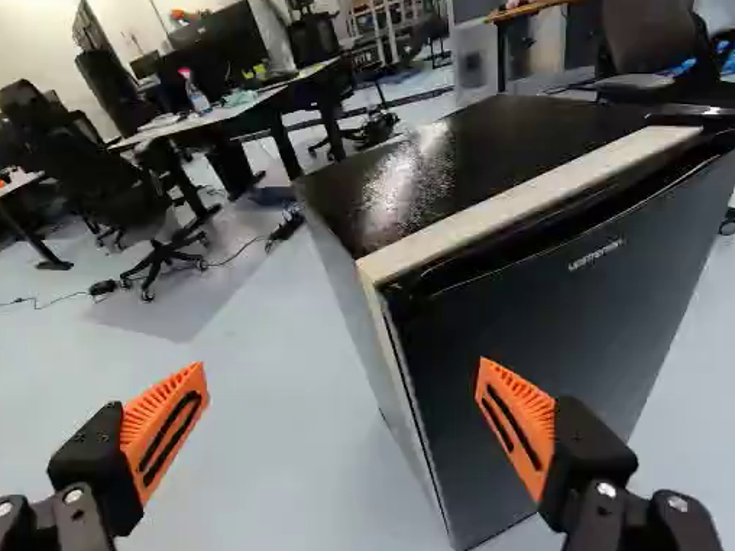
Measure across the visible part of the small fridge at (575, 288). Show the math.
True size ≈ 72.2 cm
Edge pixels: (495, 97), (634, 426)
Apparent size = √((634 - 495)² + (426 - 97)²) = 357 px
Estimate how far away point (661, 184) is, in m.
0.362
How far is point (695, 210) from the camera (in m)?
0.397
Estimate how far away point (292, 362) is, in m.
1.415
